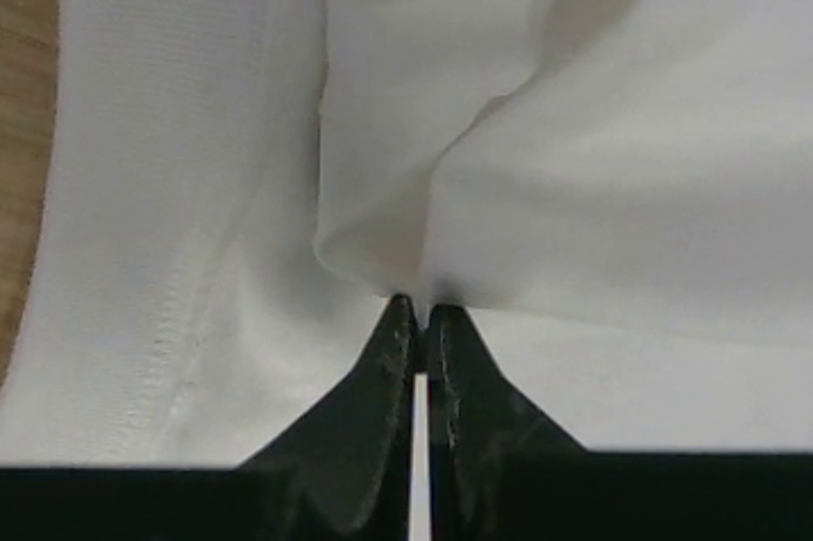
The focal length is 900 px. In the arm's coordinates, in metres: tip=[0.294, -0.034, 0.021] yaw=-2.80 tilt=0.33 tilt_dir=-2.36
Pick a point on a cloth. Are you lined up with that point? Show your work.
Cloth: at (746, 44)
Where the gripper would land: (418, 296)
Offset right in the image: about 0.052 m
Offset up in the image: about 0.042 m
Image right, in the arm's axes = (cos(yaw), sin(yaw)) = (cos(-2.80), sin(-2.80)) = (-0.942, -0.335)
Image up, in the arm's axes = (-sin(yaw), cos(yaw)) = (0.335, -0.942)
Move = offset right * image right + offset up * image up = 0.052 * (-0.942, -0.335) + 0.042 * (0.335, -0.942) = (-0.035, -0.057) m
Goal = tip + move = (0.294, -0.034) + (-0.035, -0.057) = (0.259, -0.091) m
Length of the move = sqrt((-0.035)^2 + (-0.057)^2) = 0.067 m
Lined up (within 0.02 m)? 0.067 >= 0.02, so no
